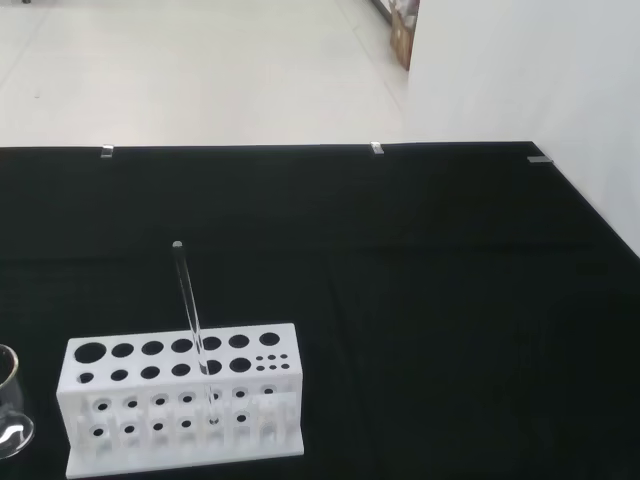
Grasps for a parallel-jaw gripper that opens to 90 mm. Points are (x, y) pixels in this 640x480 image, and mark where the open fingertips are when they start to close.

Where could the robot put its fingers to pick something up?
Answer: [[159, 267], [205, 270]]

